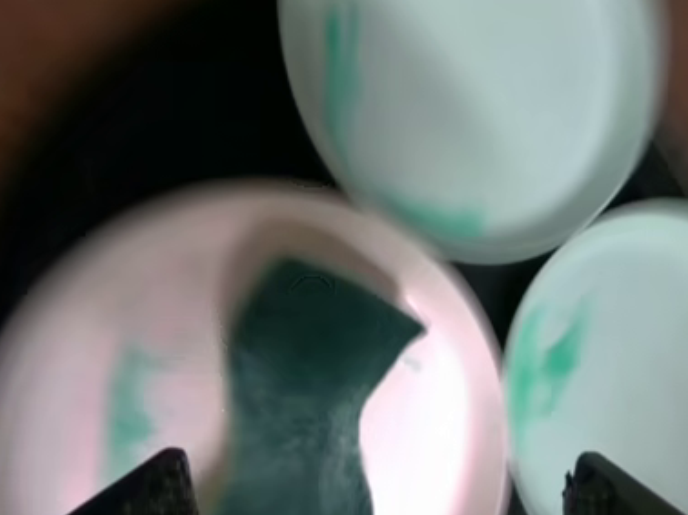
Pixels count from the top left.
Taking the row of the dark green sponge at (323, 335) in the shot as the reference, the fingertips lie below it.
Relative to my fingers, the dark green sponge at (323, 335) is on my left.
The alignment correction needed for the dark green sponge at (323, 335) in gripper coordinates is 2.0 cm to the left and 3.7 cm down.
